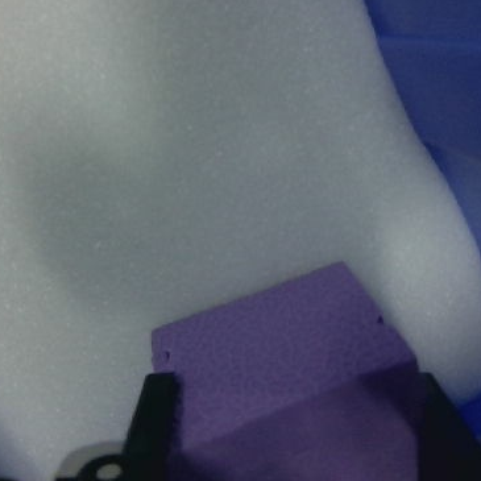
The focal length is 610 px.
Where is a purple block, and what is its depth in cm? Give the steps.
Location: (302, 386)
Opposite edges: (183, 385), (418, 381)
Size in the image = sqrt((418 - 183)^2 + (385 - 381)^2) = 235 px
Actual size: about 5.4 cm
Depth = focal length * actual size / size in the image = 610 * 5.4 / 235 = 14.0 cm
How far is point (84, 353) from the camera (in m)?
0.181
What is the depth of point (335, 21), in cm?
16.5
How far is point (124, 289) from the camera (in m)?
0.177
